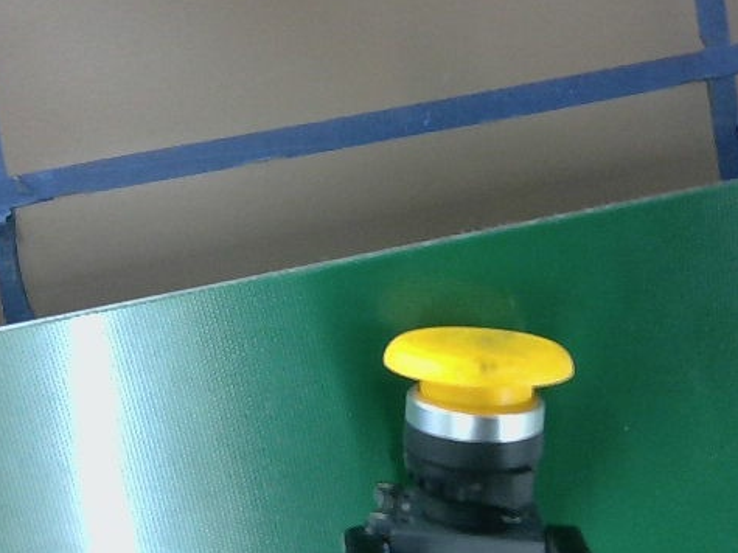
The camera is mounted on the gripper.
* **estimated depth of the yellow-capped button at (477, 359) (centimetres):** 15.2
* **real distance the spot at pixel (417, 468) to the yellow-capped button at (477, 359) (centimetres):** 2.7
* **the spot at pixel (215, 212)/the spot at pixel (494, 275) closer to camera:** spot at pixel (494, 275)
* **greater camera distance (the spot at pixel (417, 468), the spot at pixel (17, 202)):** spot at pixel (17, 202)
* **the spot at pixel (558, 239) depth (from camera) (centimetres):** 17.3
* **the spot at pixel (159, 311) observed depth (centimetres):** 17.6
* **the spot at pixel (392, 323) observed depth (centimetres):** 17.5
